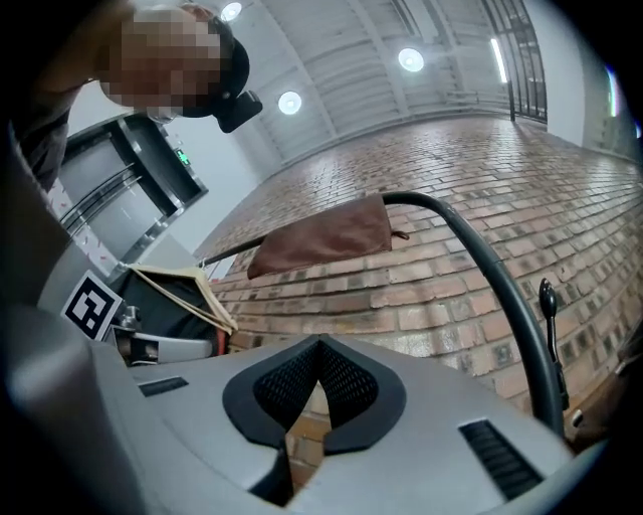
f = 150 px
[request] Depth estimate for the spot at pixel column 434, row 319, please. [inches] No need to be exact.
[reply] 11 inches
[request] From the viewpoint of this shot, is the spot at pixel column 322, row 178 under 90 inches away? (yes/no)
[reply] Yes
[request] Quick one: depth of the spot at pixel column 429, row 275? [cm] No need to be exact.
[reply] 34 centimetres
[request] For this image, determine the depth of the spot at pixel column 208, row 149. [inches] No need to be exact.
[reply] 83 inches
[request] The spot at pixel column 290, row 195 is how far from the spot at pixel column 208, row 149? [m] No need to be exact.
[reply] 2.50 metres
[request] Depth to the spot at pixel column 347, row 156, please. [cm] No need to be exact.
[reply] 161 centimetres
